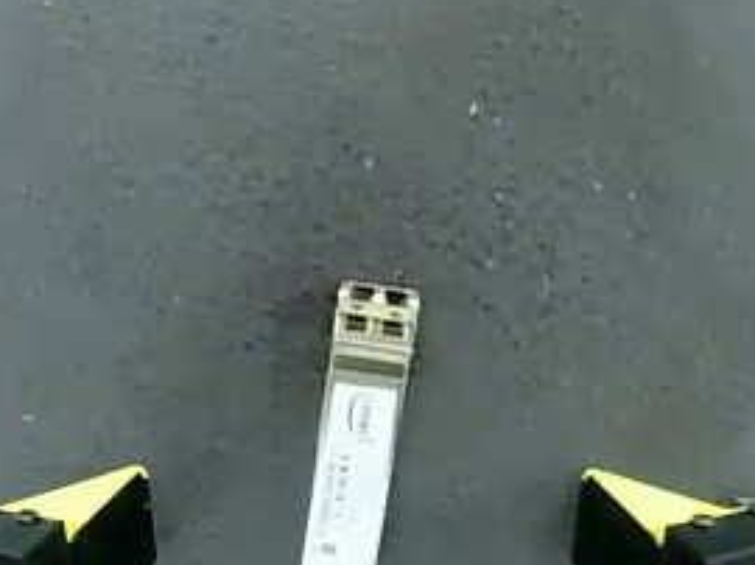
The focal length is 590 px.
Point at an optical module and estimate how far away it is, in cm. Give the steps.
Pixel: (356, 471)
Edges: (321, 427), (398, 438)
Size in the image = sqrt((398 - 321)^2 + (438 - 427)^2) = 78 px
True size ≈ 1.4 cm
Distance from the camera = focal length * true size / size in the image = 590 * 1.4 / 78 = 10.6 cm
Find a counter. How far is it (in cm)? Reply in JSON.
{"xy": [420, 1], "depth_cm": 11.1}
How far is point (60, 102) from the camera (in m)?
0.11
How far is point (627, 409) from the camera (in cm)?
10.6
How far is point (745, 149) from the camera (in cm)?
10.6
